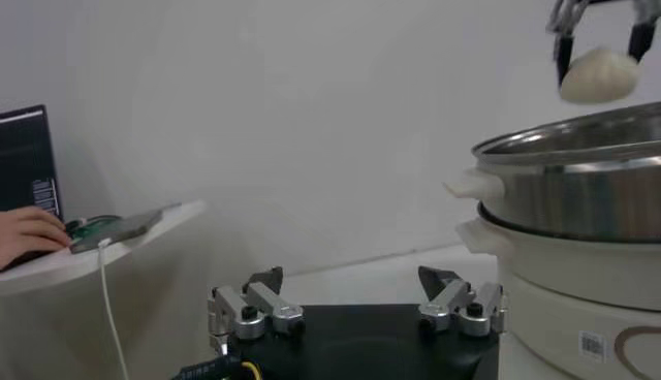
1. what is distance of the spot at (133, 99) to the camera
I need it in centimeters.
68.9 centimetres.
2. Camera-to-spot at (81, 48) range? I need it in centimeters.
67.6 centimetres.
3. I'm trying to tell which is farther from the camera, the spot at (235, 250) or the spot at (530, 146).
The spot at (235, 250).
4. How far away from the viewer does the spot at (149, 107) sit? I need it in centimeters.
69.0 centimetres.
